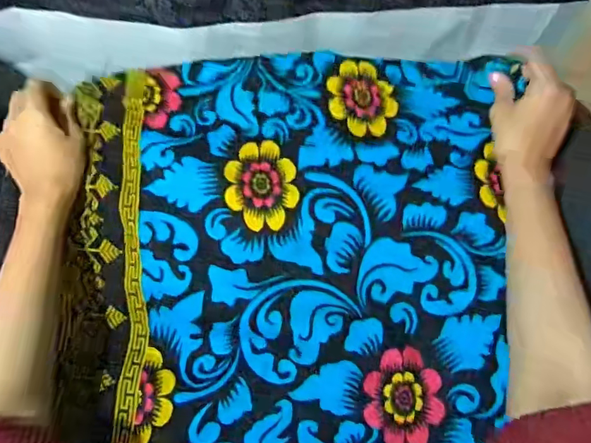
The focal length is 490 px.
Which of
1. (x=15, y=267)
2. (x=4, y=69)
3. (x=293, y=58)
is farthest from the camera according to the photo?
(x=4, y=69)

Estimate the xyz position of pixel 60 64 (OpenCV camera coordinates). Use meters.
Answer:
(-0.338, -0.223, 0.708)

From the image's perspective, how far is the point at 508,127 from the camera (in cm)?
47.2

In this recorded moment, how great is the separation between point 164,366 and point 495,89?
420mm

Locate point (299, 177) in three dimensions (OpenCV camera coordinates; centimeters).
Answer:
(0.4, -3.9, 45.6)

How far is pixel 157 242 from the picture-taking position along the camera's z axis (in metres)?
0.448

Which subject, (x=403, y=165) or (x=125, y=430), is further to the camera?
(x=403, y=165)

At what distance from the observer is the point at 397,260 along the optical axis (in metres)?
0.454

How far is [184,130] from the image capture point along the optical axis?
1.591 ft

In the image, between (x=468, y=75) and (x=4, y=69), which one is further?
(x=4, y=69)

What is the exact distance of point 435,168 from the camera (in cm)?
47.1

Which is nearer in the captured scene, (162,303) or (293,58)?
(162,303)

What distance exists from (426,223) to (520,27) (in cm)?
35.0

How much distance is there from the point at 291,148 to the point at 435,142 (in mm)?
142

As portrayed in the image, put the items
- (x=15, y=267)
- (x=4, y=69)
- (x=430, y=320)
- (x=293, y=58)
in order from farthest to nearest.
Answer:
(x=4, y=69) → (x=293, y=58) → (x=430, y=320) → (x=15, y=267)

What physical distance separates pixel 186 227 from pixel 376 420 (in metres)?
0.242

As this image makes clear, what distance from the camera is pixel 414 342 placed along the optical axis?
43.8 cm

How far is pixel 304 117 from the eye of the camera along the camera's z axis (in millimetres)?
479

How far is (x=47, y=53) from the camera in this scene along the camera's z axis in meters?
0.691

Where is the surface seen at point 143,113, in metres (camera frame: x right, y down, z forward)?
(-0.154, -0.107, 0.495)

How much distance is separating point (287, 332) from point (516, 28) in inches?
19.50

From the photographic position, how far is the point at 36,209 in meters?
0.428

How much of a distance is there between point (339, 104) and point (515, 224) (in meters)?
0.198
